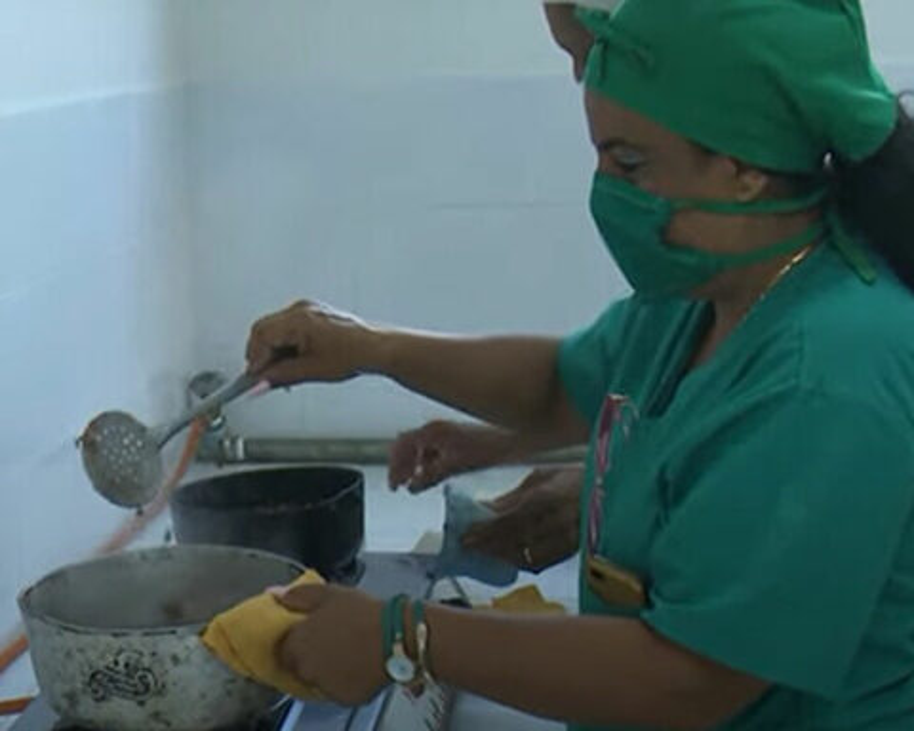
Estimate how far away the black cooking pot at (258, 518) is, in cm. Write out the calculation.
Edges: (171, 520), (365, 520)
Real size: about 22.4 cm
Size in the image = 365 - 171 = 194 px
Focal length: about 2490 px
Distance = focal length * real size / size in the image = 2490 * 22.4 / 194 = 287.5 cm
